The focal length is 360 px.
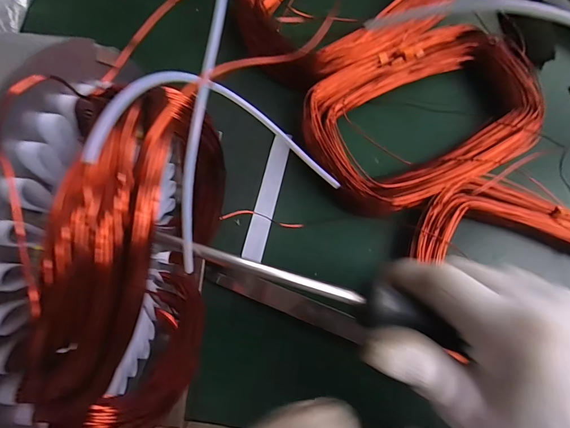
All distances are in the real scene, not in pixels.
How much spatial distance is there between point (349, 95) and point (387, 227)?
103 millimetres

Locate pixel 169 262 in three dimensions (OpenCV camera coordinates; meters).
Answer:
(-0.065, 0.028, 0.202)

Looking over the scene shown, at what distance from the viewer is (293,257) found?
26.6cm

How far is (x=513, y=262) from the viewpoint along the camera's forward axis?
302mm

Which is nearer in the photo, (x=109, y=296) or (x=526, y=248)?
(x=109, y=296)

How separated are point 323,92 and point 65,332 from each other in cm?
23.5

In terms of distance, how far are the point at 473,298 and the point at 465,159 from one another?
0.146 meters

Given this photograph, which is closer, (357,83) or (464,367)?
(464,367)

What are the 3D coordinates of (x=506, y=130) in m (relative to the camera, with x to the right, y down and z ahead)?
(0.161, -0.061, 0.259)

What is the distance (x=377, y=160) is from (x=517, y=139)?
0.099 metres

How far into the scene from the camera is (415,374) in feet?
0.483

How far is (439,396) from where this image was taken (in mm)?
148

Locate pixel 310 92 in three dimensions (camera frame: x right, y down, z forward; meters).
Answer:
(0.019, -0.091, 0.270)

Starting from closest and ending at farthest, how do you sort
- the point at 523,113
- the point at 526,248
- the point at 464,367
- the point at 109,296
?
the point at 109,296
the point at 464,367
the point at 523,113
the point at 526,248

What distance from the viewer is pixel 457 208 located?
0.251 m

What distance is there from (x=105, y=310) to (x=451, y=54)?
0.995ft

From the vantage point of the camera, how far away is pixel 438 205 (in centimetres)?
25.4

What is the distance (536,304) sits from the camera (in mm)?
140

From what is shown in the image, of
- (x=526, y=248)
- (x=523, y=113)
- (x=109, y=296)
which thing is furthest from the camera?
(x=526, y=248)

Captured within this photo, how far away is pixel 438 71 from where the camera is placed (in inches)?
11.49

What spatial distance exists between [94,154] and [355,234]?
0.205 m

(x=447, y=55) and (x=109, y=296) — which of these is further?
(x=447, y=55)

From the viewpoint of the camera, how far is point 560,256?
10.57 inches
